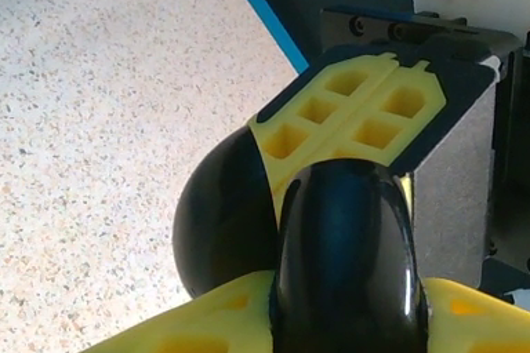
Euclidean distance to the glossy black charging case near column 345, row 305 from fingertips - 2.8cm
